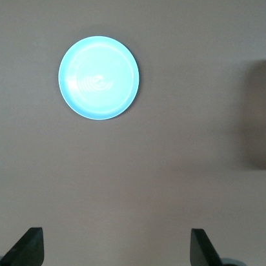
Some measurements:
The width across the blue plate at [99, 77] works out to 18.7 cm.
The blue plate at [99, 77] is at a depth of 57.9 cm.
